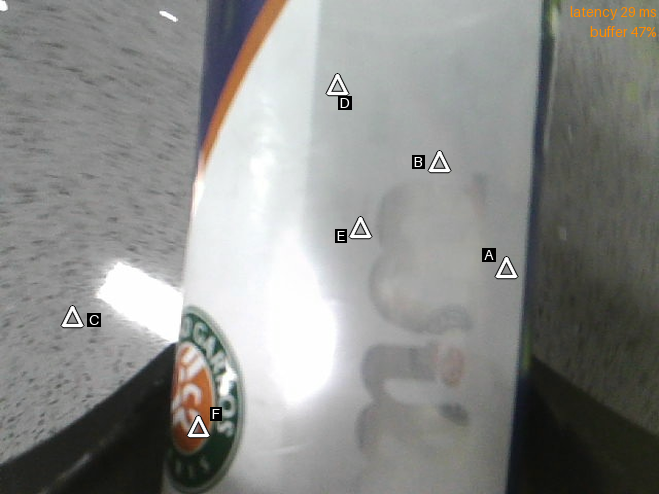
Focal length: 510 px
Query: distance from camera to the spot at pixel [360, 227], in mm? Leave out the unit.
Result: 77
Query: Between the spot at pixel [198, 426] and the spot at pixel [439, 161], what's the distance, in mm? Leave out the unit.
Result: 58
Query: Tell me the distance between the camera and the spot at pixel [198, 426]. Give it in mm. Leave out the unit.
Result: 83
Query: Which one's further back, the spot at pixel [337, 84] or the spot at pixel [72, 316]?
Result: spot at pixel [72, 316]
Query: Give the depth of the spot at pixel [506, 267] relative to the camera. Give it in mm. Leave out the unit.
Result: 86
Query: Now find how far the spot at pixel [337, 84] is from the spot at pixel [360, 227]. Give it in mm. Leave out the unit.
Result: 22
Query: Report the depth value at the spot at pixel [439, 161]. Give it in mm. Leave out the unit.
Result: 80
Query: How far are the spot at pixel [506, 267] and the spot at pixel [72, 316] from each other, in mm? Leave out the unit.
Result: 206
